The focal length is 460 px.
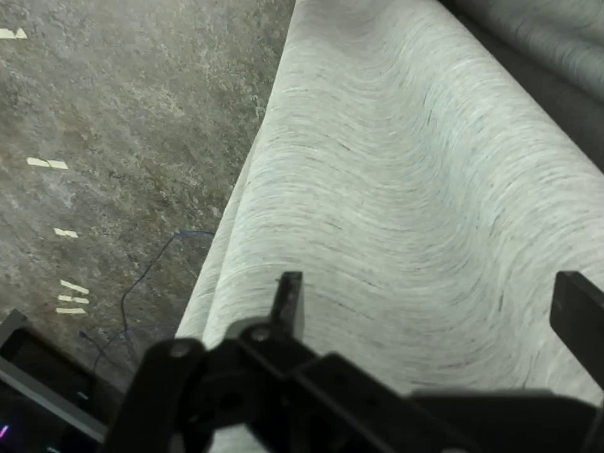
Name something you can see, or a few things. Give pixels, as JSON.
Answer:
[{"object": "curtain", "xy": [386, 156]}, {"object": "cable", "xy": [146, 270]}]

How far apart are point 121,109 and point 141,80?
0.136 m

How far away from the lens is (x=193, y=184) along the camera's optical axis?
174.0 cm

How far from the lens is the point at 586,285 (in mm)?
136

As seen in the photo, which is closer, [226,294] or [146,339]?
[226,294]

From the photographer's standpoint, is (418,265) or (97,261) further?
(97,261)

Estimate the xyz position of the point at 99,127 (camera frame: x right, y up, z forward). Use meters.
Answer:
(-0.695, 0.343, 1.657)

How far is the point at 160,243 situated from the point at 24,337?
780 mm

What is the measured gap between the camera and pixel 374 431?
77 millimetres

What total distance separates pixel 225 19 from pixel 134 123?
49.2 centimetres

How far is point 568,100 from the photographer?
521mm

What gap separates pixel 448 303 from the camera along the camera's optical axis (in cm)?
28.3

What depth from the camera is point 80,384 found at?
7.073ft

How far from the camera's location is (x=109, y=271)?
6.601 feet

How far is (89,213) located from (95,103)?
1.513 feet

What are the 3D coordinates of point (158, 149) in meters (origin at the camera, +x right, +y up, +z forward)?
(-0.505, 0.273, 1.679)

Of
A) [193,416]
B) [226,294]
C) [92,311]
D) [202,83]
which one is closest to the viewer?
[193,416]

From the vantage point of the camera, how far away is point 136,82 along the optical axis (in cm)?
155.3
